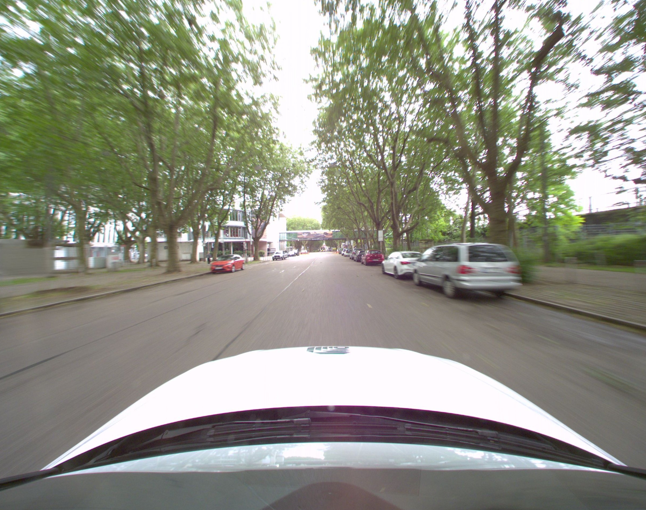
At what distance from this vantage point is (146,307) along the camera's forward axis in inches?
303

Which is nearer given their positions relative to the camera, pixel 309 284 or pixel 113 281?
pixel 309 284

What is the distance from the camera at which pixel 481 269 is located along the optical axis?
7.35 meters

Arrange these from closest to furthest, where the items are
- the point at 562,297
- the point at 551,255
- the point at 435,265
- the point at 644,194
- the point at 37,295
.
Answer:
the point at 562,297 → the point at 435,265 → the point at 37,295 → the point at 644,194 → the point at 551,255

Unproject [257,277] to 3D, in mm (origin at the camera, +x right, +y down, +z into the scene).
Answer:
(-3934, 1304, 15644)

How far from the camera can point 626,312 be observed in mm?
5524

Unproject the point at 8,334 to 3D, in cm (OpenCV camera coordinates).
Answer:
(-652, 163, 547)

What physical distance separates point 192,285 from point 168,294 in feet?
7.95

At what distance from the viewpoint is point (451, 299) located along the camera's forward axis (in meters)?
7.84

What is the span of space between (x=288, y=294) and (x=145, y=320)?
4044mm

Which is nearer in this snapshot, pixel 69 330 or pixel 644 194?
pixel 69 330

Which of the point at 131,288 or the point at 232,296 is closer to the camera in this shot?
the point at 232,296

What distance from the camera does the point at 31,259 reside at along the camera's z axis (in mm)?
21379

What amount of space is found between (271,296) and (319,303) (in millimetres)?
2058

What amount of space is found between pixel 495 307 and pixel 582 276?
7.16m

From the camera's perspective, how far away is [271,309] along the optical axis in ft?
21.9

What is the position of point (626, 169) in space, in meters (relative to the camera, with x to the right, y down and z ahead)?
(19.94, -5.54, 16.78)

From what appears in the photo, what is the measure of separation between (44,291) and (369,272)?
16.0m

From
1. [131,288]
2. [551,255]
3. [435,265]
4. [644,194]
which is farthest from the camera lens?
[551,255]

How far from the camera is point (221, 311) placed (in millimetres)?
6728

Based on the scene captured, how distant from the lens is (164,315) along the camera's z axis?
6.61 meters

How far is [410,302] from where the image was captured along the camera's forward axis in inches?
293

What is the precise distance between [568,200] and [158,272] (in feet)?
131
